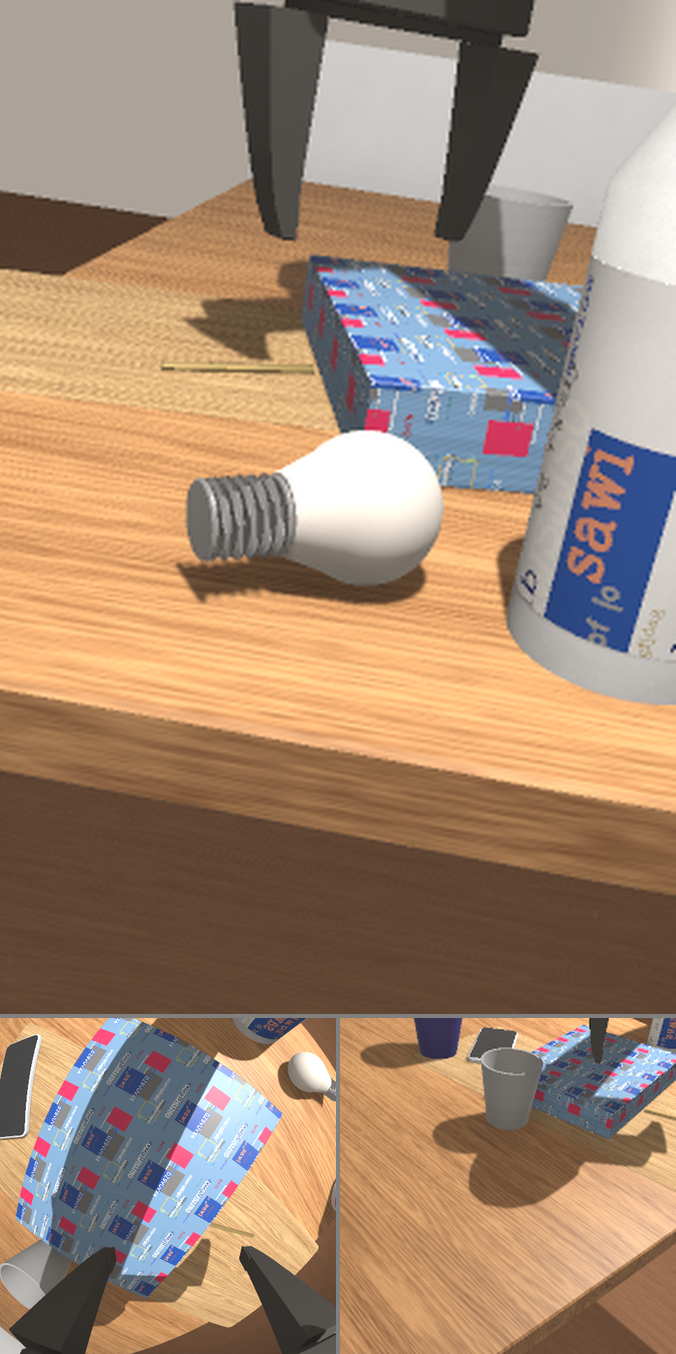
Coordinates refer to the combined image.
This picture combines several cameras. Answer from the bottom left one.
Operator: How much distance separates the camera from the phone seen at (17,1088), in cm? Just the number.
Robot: 15.9
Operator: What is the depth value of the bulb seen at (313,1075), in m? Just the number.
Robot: 0.127
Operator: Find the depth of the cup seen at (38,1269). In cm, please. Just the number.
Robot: 15.3
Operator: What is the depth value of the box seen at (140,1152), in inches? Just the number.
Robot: 5.9
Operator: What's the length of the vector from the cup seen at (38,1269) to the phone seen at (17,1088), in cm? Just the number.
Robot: 22.2
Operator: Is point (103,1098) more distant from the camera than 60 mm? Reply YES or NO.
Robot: YES
